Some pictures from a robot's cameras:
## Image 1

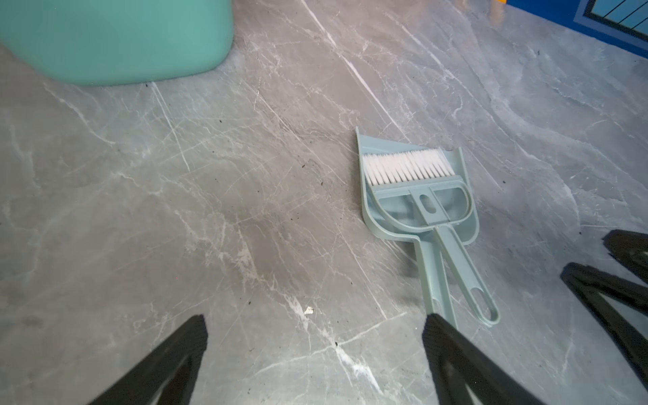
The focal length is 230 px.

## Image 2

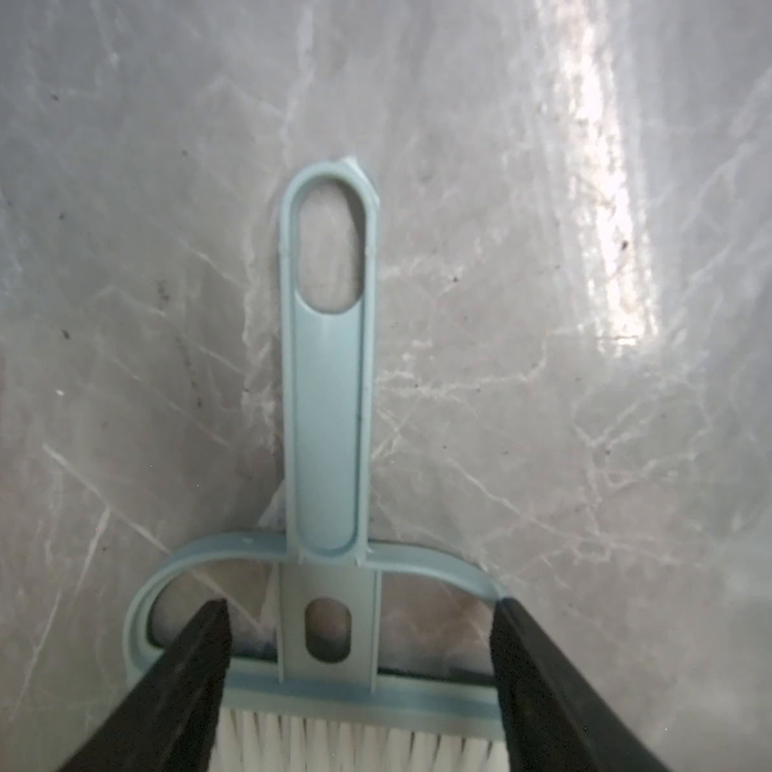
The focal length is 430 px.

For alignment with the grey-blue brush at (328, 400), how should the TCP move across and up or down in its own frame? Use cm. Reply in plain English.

0.7 cm to the left and 4.1 cm up, then it's aligned.

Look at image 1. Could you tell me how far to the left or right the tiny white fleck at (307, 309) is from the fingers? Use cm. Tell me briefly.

0.6 cm to the left or so.

